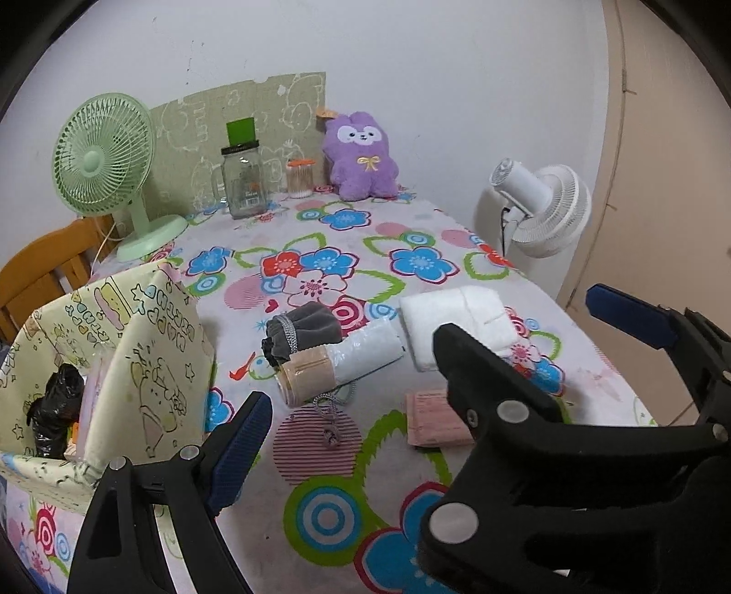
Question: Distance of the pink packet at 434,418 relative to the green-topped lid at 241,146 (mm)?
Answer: 494

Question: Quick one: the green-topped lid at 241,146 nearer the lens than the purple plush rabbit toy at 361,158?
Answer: Yes

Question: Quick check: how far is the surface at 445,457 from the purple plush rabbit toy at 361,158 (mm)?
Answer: 510

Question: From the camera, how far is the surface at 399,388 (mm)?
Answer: 199

